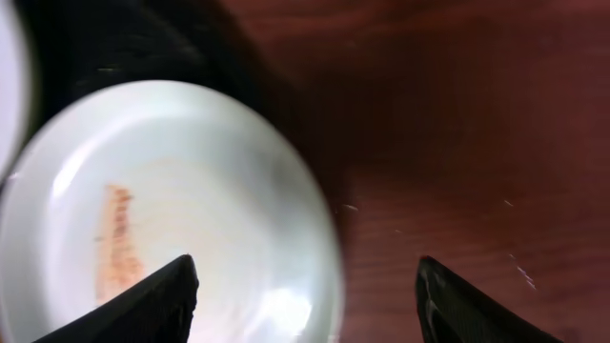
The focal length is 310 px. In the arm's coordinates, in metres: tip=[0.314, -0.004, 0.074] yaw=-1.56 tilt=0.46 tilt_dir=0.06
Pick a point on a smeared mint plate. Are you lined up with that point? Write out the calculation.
Smeared mint plate: pixel (172, 209)
Going straight down, the gripper lands at: (306, 238)
Error right in the image ≈ -0.076 m
Error up in the image ≈ 0.015 m
Image right, in the arm's axes = (cos(yaw), sin(yaw)) = (cos(-1.56), sin(-1.56)) = (0.011, -1.000)
Image up, in the arm's axes = (-sin(yaw), cos(yaw)) = (1.000, 0.011)
Move = error right · image right + error up · image up = -0.076 · (0.011, -1.000) + 0.015 · (1.000, 0.011) = (0.014, 0.076) m
New position = tip + move = (0.314, -0.004) + (0.014, 0.076) = (0.328, 0.072) m
Length of the move = √(0.014² + 0.076²) = 0.077 m
Lined up (within 0.02 m)? 0.077 ≥ 0.02, so no
